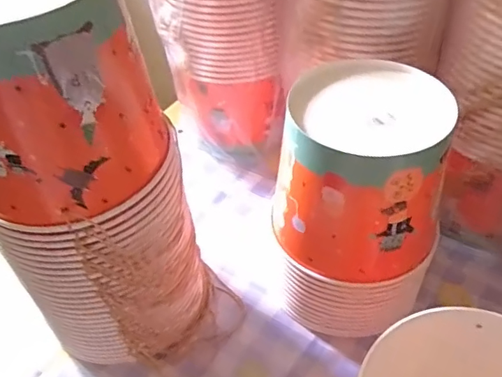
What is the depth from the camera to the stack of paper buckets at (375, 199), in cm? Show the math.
Opposite edges: (380, 60), (334, 337)
Actual size across the view: about 26.1 cm
Size in the image = sqrt((380 - 334)^2 + (337 - 60)^2) = 281 px
Focal length: about 490 px
Distance = focal length * actual size / size in the image = 490 * 26.1 / 281 = 45.5 cm
